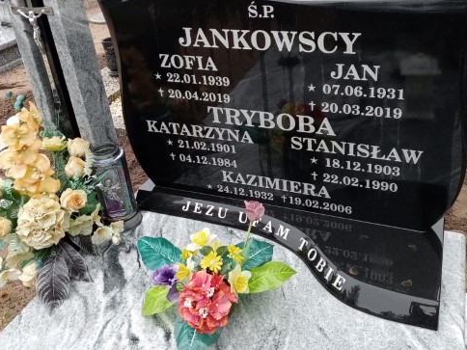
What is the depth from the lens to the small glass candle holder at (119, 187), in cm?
151.5
